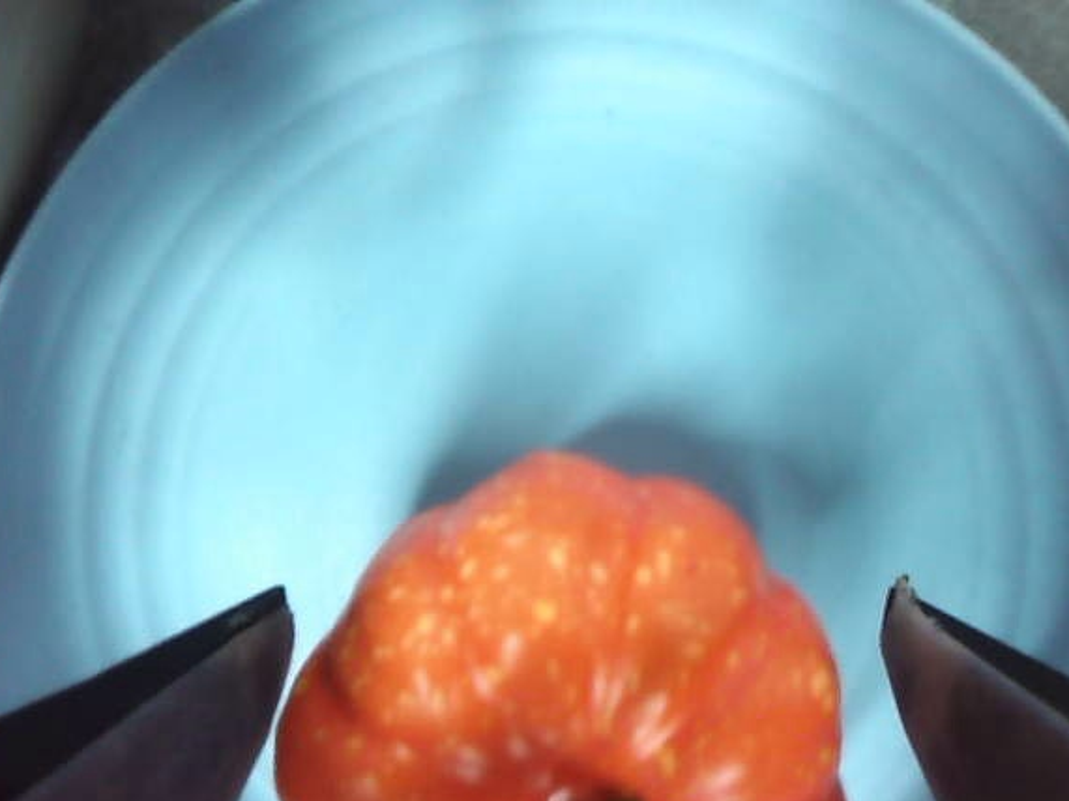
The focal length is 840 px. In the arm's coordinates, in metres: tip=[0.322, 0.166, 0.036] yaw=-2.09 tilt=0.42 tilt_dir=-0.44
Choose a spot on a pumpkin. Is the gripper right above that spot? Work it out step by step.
Pumpkin: at (568, 674)
Going straight down, the gripper lands at: (591, 609)
Offset right in the image ≈ -0.002 m
Offset up in the image ≈ -0.003 m
Image right, in the arm's axes = (cos(yaw), sin(yaw)) = (cos(-2.09), sin(-2.09)) = (-0.496, -0.868)
Image up, in the arm's axes = (-sin(yaw), cos(yaw)) = (0.868, -0.496)
Move = offset right · image right + offset up · image up = -0.002 · (-0.496, -0.868) + (-0.003) · (0.868, -0.496) = (-0.002, 0.003) m
Goal = tip + move = (0.322, 0.166) + (-0.002, 0.003) = (0.320, 0.169) m
Length of the move = √((-0.002)² + 0.003²) = 0.004 m
Lined up (within 0.02 m)? 0.004 < 0.02, so yes
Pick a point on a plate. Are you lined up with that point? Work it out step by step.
Plate: at (538, 225)
Going straight down, the gripper lands at: (591, 609)
Offset right in the image ≈ -0.011 m
Offset up in the image ≈ 0.067 m
Image right, in the arm's axes = (cos(yaw), sin(yaw)) = (cos(-2.09), sin(-2.09)) = (-0.496, -0.868)
Image up, in the arm's axes = (-sin(yaw), cos(yaw)) = (0.868, -0.496)
Move = offset right · image right + offset up · image up = -0.011 · (-0.496, -0.868) + 0.067 · (0.868, -0.496) = (0.064, -0.024) m
Goal = tip + move = (0.322, 0.166) + (0.064, -0.024) = (0.386, 0.142) m
Length of the move = √(0.064² + (-0.024)²) = 0.068 m
Lined up (within 0.02 m)? 0.068 ≥ 0.02, so no
